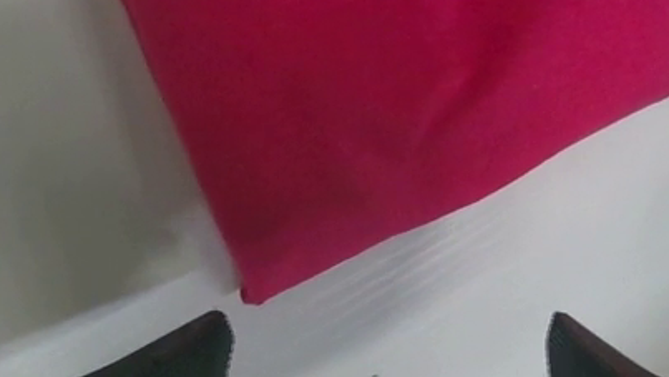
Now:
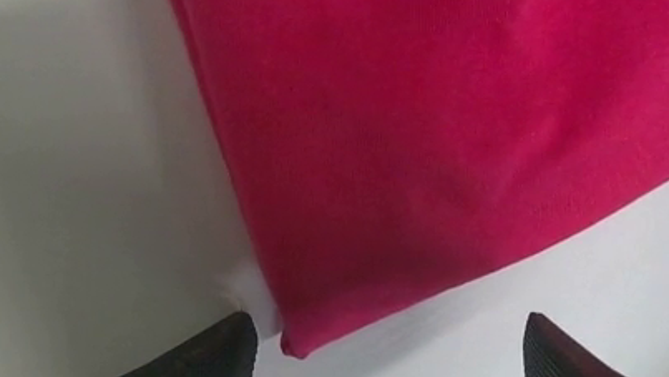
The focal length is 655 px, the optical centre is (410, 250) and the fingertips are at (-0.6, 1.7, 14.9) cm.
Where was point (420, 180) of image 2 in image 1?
[347, 130]
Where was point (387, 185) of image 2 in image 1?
[318, 136]
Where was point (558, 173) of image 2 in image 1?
[475, 121]
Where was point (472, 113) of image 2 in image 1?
[389, 67]
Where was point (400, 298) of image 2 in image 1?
[343, 245]
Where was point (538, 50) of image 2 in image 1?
[446, 6]
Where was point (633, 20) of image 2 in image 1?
out of view
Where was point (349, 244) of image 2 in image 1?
[294, 200]
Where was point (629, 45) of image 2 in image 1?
out of view
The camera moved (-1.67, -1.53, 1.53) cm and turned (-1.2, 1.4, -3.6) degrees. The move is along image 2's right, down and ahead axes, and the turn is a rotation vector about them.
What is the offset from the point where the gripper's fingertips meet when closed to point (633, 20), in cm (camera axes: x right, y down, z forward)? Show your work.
In image 1: out of view, so can't triangulate
Depth ≈ 15.4 cm
Right of the camera = (x - centre x) · depth / focal length = (633 - 410) · 15.4 / 655 = 5.2 cm
Down from the camera = (y - centre y) · depth / focal length = (20 - 250) · 15.4 / 655 = -5.4 cm
From the fingertips = (right, down, depth) - fingertips = (5.2, -5.4, 15.4) - (-0.6, 1.7, 14.9) = (5.8, -7.1, 0.5) cm
If I closed now, would that point be between the fingertips? no
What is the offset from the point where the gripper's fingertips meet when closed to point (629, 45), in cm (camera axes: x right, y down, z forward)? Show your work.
In image 1: out of view, so can't triangulate
Depth ≈ 15.7 cm
Right of the camera = (x - centre x) · depth / focal length = (629 - 410) · 15.7 / 655 = 5.2 cm
Down from the camera = (y - centre y) · depth / focal length = (45 - 250) · 15.7 / 655 = -4.9 cm
From the fingertips = (right, down, depth) - fingertips = (5.2, -4.9, 15.7) - (-0.6, 1.7, 14.9) = (5.8, -6.6, 0.8) cm
If I closed now, would that point be between the fingertips? no
